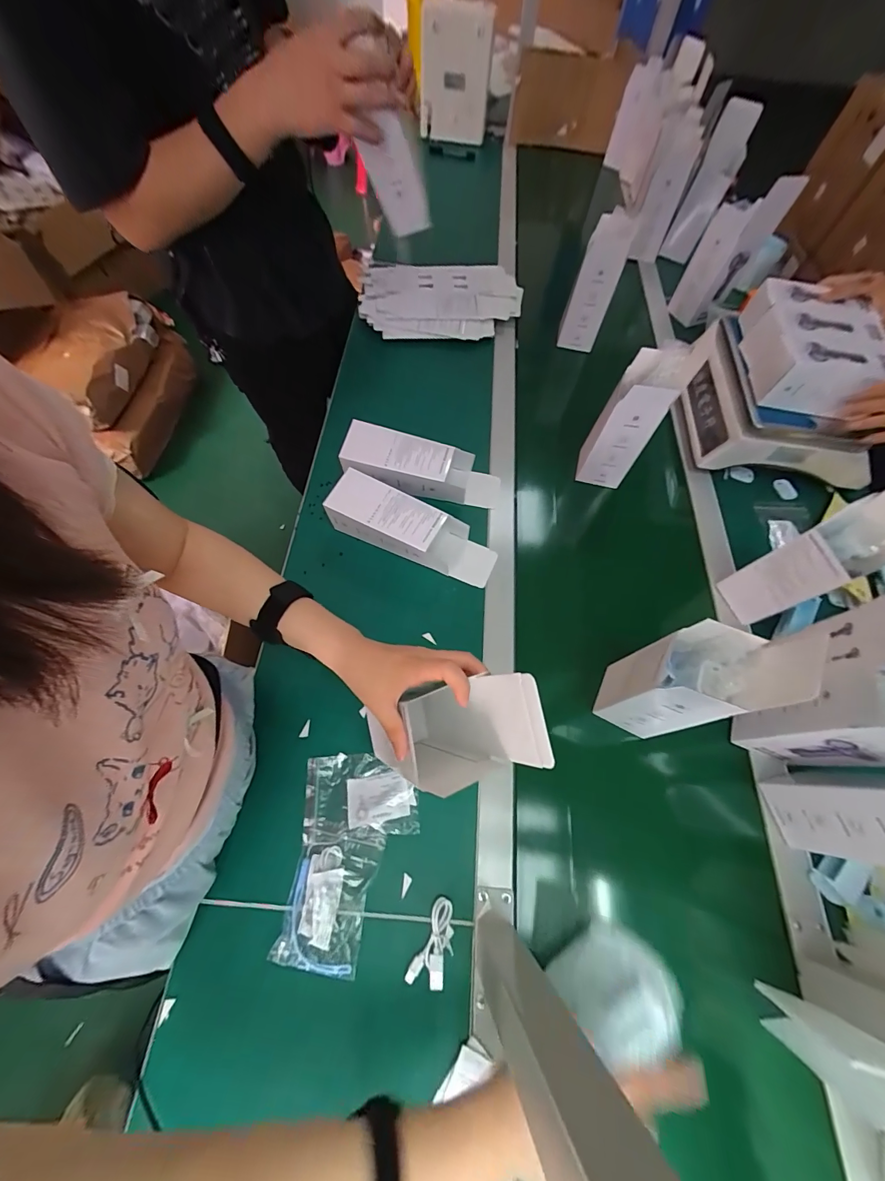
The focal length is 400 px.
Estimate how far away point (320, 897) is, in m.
0.42
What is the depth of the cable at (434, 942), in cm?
41.3
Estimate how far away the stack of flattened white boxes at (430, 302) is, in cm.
83.7
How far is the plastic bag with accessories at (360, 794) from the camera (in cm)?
46.6
